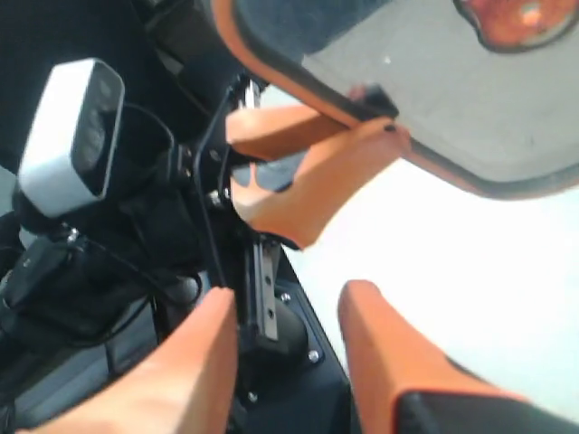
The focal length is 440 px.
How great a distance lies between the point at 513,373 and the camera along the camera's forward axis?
14.31 inches

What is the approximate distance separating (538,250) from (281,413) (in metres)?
0.281

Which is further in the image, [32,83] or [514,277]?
[32,83]

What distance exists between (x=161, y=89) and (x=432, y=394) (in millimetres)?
1032

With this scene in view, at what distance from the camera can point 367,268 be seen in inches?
18.95

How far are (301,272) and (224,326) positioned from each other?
1.389ft

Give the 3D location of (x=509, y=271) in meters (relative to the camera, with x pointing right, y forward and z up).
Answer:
(0.203, 0.412, -0.068)

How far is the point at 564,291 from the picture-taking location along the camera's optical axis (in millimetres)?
381

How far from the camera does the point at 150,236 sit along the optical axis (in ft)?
0.845

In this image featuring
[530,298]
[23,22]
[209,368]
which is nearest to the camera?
[209,368]

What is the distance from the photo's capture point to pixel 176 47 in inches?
65.97

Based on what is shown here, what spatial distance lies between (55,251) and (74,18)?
817mm

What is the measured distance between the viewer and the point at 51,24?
0.901m

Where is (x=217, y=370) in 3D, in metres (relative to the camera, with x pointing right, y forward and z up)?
(-0.015, 0.094, -0.036)

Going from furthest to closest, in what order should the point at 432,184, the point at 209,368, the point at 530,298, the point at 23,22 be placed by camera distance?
the point at 23,22 → the point at 432,184 → the point at 530,298 → the point at 209,368

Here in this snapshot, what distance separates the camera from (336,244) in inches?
20.45

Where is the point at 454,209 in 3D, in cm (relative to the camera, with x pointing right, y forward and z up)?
(17.7, 47.5, -1.2)

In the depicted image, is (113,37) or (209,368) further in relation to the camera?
(113,37)

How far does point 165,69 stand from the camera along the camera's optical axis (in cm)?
100.5

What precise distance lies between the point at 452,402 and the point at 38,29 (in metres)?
1.049

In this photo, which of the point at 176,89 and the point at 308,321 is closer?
the point at 308,321

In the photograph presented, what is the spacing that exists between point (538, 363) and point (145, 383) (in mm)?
377

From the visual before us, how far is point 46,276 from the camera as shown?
25.7 cm
